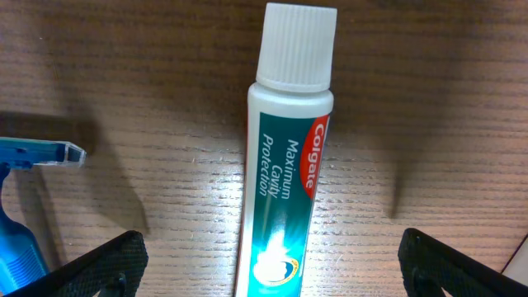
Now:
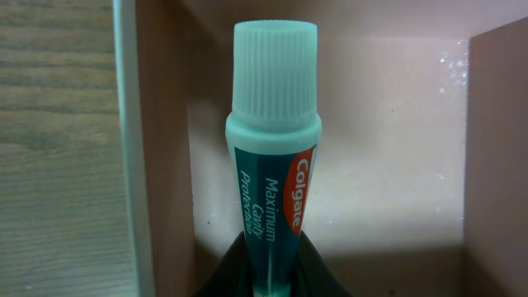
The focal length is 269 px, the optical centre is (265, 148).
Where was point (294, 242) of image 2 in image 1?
on the gripper
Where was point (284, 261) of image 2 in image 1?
on the gripper
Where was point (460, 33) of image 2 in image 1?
out of view
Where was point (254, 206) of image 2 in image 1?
on the gripper
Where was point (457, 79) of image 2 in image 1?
out of view
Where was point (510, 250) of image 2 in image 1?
out of view
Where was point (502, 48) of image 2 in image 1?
out of view
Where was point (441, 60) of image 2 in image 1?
out of view
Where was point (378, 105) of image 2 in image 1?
out of view
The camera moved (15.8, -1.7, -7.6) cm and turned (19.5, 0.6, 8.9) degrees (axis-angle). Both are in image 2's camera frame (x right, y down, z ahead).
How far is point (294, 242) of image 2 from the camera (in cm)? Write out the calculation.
In image 1: it moves with the camera, so can't triangulate
Depth by eye ≈ 6.9 cm
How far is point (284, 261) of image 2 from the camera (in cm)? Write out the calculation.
In image 1: it moves with the camera, so can't triangulate
Depth by eye ≈ 7.0 cm
